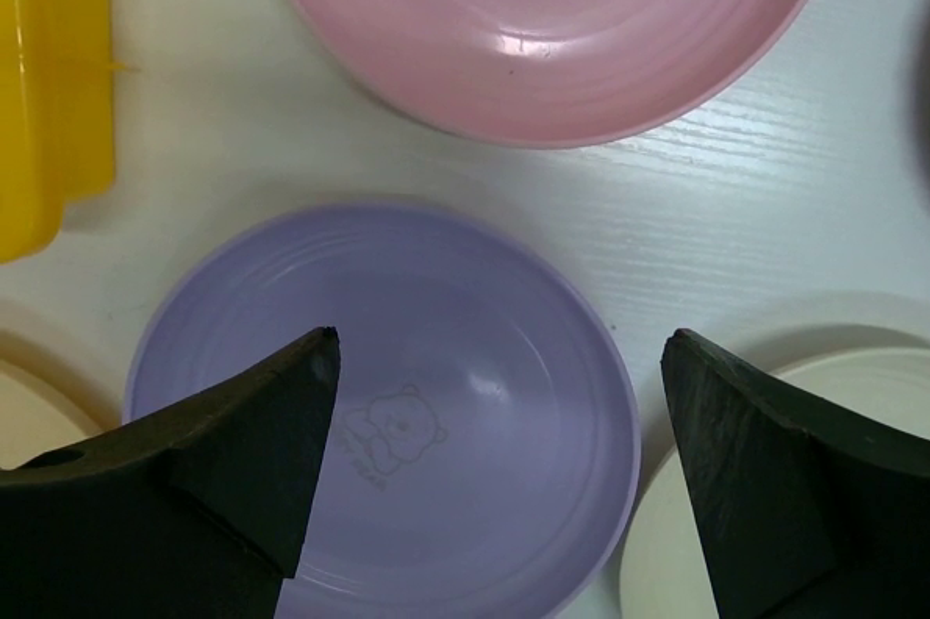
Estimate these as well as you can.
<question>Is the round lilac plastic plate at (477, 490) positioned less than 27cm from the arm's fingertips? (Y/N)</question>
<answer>Y</answer>
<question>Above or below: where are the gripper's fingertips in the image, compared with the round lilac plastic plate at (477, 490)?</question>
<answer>above</answer>
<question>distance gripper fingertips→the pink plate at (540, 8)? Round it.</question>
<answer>0.13m</answer>
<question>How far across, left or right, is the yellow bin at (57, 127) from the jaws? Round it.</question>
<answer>0.14m to the left</answer>
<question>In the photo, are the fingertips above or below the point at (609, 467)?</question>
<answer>above</answer>
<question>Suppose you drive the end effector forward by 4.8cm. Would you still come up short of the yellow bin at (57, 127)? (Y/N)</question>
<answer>Y</answer>
